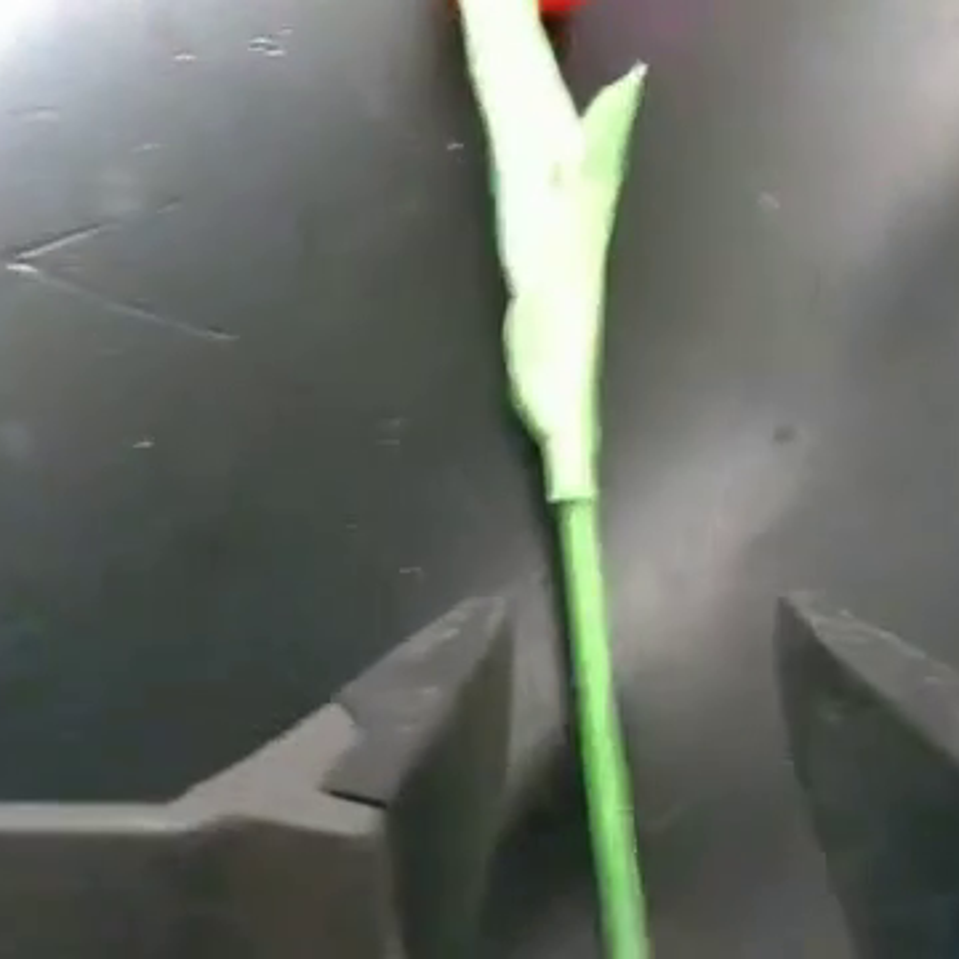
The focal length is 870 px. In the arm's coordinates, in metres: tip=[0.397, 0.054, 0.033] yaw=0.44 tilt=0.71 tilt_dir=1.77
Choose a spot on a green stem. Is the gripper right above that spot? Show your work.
Green stem: at (579, 515)
Where the gripper would land: (605, 666)
Offset right in the picture ~ -0.004 m
Offset up in the picture ~ 0.024 m
Picture right, in the arm's axes = (cos(yaw), sin(yaw)) = (cos(0.44), sin(0.44)) = (0.905, 0.426)
Picture up, in the arm's axes = (-sin(yaw), cos(yaw)) = (-0.426, 0.905)
Move = offset right * picture right + offset up * picture up = -0.004 * (0.905, 0.426) + 0.024 * (-0.426, 0.905) = (-0.014, 0.020) m
Goal = tip + move = (0.397, 0.054) + (-0.014, 0.020) = (0.383, 0.074) m
Distance to move = sqrt((-0.014)**2 + 0.020**2) = 0.024 m
Lined up (within 0.02 m)? 0.024 >= 0.02, so no
